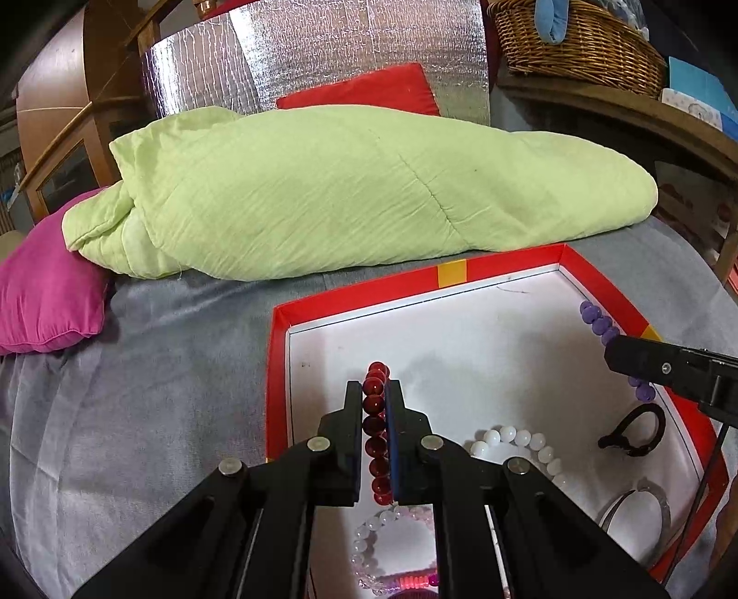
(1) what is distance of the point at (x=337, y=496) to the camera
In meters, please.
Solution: approx. 0.068 meters
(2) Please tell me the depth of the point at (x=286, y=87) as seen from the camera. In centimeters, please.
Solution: approx. 56.1 centimeters
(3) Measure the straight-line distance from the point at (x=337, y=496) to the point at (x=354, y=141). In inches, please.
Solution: approx. 9.9 inches
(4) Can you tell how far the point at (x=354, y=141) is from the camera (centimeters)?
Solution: approx. 21.5 centimeters
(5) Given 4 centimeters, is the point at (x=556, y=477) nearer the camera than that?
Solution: no
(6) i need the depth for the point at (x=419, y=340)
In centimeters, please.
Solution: approx. 19.6 centimeters
